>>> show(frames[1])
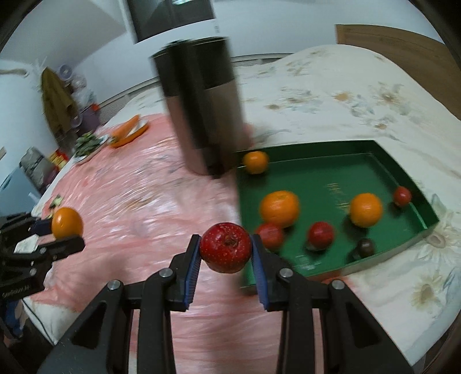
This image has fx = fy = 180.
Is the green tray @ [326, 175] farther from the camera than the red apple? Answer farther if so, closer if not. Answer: farther
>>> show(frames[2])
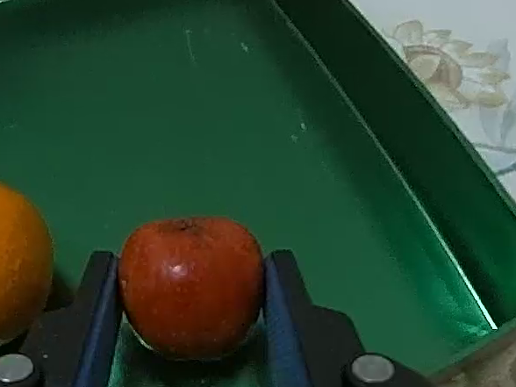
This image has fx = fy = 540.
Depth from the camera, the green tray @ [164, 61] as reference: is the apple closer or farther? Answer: closer
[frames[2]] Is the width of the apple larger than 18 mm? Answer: yes
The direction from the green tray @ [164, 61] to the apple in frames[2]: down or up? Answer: down
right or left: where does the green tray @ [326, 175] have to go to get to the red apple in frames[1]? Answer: left
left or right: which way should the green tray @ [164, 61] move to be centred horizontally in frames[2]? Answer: right
